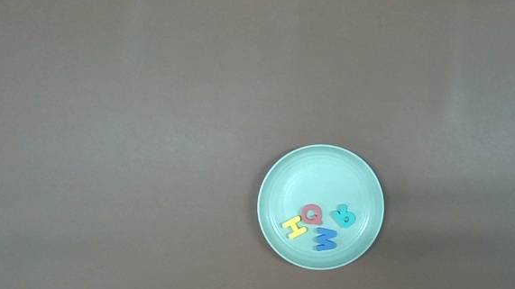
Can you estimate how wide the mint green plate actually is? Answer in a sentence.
The breadth of the mint green plate is about 19.9 cm.
